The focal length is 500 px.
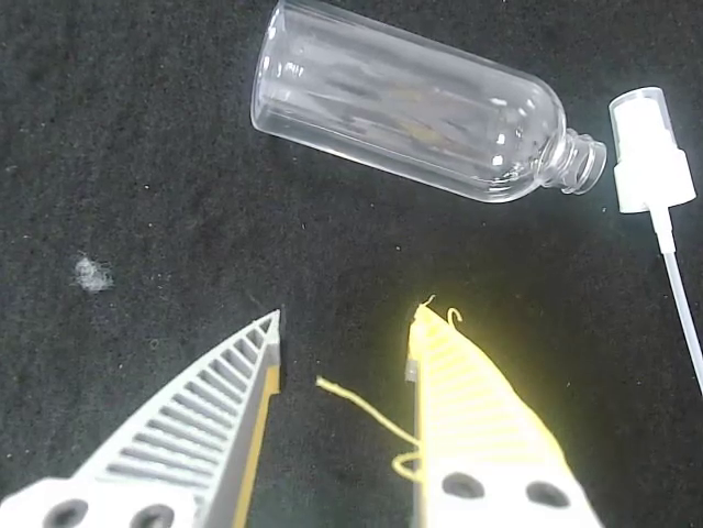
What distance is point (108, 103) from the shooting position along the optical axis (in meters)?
0.17

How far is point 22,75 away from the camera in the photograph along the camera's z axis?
0.557ft

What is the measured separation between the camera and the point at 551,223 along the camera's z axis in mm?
188

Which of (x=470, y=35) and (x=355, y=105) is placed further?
(x=470, y=35)

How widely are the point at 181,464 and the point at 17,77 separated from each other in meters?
0.15

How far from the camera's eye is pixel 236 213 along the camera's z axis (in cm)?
17.4

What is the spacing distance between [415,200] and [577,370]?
0.09 m

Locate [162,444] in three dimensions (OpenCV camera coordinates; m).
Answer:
(-0.030, 0.032, 0.084)

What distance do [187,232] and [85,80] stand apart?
0.06 metres

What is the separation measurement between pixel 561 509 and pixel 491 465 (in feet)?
0.04

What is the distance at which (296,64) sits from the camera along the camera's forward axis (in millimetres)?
147

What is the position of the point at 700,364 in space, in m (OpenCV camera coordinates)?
(0.124, 0.037, 0.172)

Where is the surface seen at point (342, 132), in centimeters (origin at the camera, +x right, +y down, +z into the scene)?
(0.1, -3.9, 15.6)

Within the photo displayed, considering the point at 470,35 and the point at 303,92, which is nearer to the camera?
the point at 303,92

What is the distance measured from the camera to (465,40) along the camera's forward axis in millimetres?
192

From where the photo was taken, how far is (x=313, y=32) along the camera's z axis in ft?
0.48

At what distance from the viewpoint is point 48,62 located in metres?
0.17

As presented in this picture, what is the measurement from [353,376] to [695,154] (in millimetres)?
160

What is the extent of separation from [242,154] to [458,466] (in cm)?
13.0

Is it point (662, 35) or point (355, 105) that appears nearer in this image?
point (355, 105)

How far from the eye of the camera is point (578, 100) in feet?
0.64
